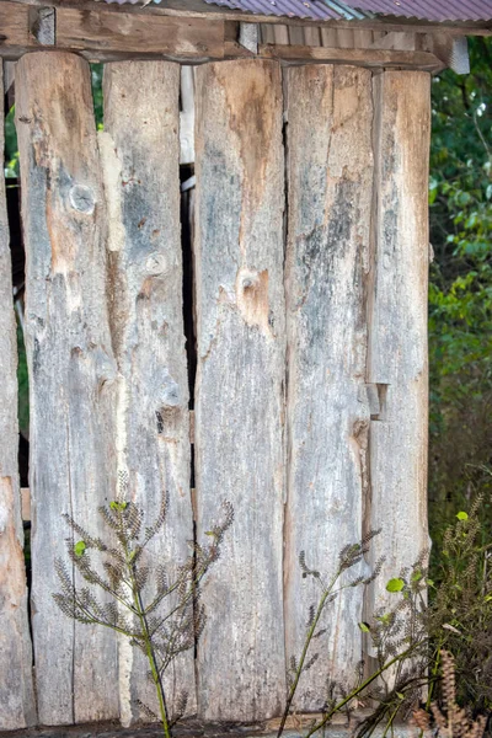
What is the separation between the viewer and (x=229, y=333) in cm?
340

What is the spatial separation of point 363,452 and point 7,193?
207cm

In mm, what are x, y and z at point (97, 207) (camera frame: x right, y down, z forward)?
(-520, -567, 3307)

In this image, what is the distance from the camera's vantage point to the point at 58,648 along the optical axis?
11.1 feet

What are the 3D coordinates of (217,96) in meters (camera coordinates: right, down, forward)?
(-0.10, -0.97, 3.37)

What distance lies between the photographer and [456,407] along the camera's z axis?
662 centimetres

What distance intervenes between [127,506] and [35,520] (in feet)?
1.10

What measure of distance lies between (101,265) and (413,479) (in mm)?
1426

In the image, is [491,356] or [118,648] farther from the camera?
[491,356]

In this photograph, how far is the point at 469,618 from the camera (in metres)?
3.39

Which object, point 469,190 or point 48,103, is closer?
point 48,103

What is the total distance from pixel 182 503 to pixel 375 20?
1.82m

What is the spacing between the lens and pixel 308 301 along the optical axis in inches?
137

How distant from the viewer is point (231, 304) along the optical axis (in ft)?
11.2

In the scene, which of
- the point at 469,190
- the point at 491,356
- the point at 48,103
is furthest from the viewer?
the point at 469,190

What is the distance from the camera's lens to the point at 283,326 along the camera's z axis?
3469 millimetres

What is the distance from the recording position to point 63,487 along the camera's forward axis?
11.0 ft

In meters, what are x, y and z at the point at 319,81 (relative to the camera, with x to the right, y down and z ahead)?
(0.27, -1.05, 3.45)

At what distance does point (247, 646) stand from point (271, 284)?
1.34 m

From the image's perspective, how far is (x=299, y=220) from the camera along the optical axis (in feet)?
11.4

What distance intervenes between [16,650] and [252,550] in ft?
3.01

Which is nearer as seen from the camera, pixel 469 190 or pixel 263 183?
pixel 263 183

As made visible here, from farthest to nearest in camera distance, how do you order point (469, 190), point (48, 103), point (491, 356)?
point (469, 190)
point (491, 356)
point (48, 103)
